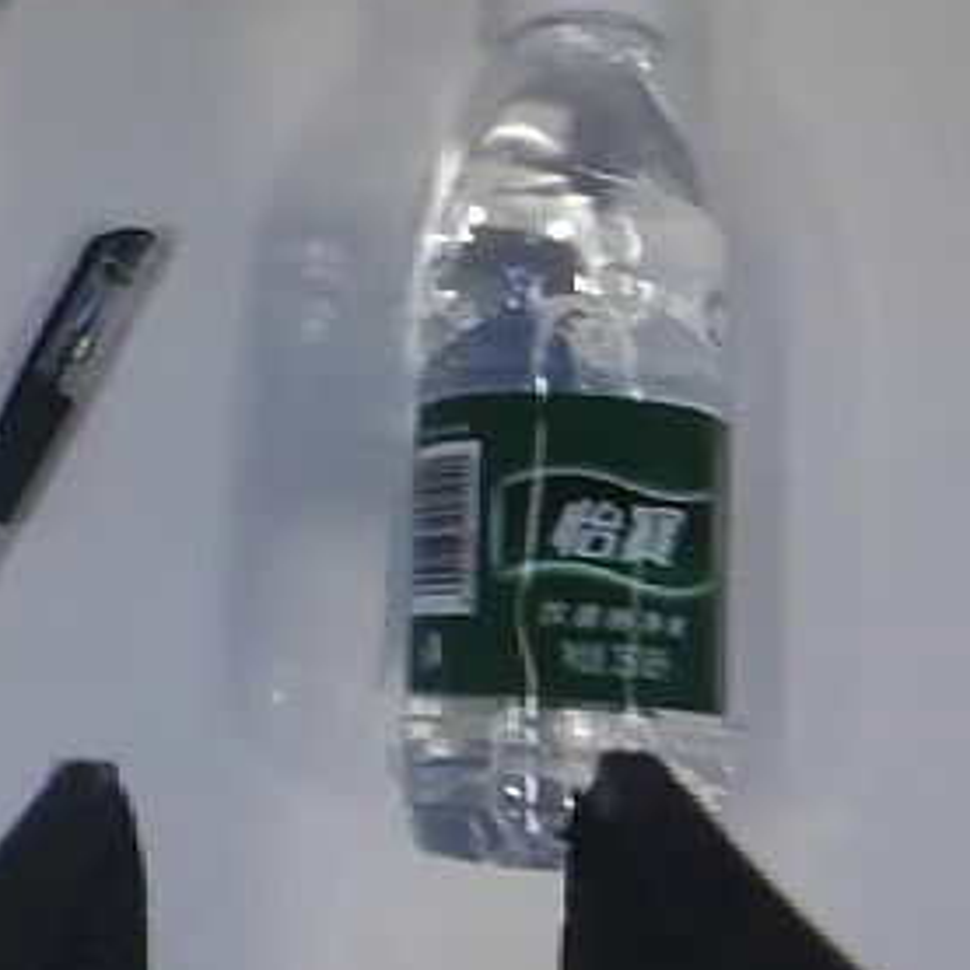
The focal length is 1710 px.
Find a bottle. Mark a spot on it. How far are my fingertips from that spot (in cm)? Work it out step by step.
Where the fingertips would meet: pixel (348, 810), depth ~ 12.1 cm
Bottle: pixel (572, 278), depth ~ 31.4 cm
Forward = object depth - fingertip depth = 31.4 - 12.1 = 19.3 cm
Right of the fingertips ~ 3.9 cm
Down from the fingertips ~ -5.7 cm
Straight-line distance = sqrt(forward**2 + right**2 + down**2) = sqrt(19.3**2 + 3.9**2 + (-5.7)**2) = 20.5 cm
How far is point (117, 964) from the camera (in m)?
0.105
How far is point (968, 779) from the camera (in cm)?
34.8
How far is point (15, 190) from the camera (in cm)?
36.8
